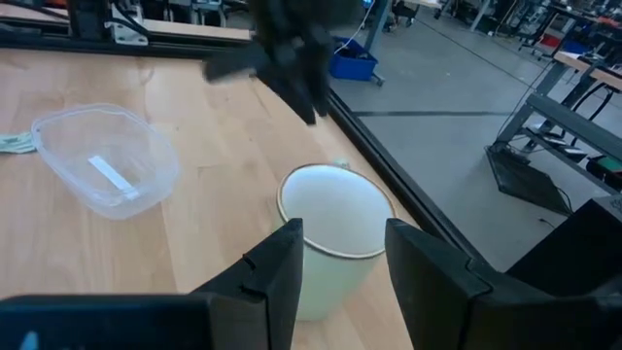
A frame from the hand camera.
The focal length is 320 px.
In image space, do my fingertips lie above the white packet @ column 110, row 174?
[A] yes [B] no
B
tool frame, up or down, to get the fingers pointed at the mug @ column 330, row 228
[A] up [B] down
B
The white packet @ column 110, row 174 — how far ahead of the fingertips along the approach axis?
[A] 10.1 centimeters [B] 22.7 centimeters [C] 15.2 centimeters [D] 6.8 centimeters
B
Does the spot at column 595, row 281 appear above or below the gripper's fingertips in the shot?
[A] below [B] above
A
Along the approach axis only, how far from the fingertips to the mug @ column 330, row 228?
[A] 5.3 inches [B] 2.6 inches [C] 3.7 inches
C
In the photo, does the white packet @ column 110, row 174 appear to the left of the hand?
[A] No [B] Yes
B
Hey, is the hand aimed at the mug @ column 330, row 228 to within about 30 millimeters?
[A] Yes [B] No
B
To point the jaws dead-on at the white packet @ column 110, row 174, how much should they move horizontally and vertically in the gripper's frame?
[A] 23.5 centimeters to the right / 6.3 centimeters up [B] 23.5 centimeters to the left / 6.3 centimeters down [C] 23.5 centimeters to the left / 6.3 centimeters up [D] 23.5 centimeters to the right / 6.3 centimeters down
B
